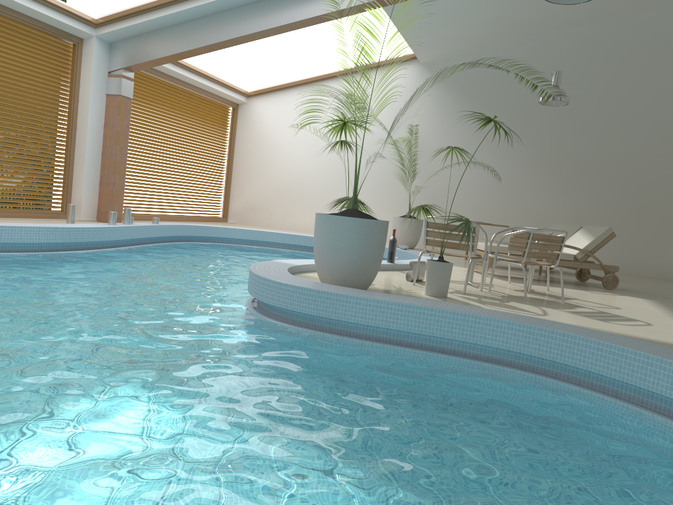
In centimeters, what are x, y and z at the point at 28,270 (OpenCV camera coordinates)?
(-310, 18, 586)

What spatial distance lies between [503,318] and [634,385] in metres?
0.89

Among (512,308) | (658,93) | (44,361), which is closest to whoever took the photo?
(44,361)

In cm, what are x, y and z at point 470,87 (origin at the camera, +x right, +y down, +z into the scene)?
(297, -363, 1286)

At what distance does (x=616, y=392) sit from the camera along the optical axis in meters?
3.62

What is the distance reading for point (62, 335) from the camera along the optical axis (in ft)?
11.9

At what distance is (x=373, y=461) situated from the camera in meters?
2.30

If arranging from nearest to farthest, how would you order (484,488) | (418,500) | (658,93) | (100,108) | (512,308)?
1. (418,500)
2. (484,488)
3. (512,308)
4. (100,108)
5. (658,93)

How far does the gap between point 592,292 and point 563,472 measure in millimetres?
5464

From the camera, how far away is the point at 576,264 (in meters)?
8.06

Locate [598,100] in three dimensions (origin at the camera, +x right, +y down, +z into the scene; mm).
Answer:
(5412, -3130, 12044)

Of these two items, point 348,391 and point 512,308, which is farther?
point 512,308

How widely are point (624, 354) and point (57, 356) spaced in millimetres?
3258

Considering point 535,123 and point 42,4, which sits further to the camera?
point 535,123

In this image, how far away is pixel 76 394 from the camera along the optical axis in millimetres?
2650

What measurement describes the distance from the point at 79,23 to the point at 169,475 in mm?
9162

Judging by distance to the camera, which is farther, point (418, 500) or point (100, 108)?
point (100, 108)

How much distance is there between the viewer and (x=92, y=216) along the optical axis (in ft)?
33.0

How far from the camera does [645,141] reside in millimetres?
11791

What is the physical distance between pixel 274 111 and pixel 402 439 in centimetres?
1273

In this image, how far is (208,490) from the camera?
1.93m

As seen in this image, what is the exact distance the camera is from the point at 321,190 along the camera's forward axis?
14.1 m

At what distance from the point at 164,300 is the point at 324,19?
18.5ft
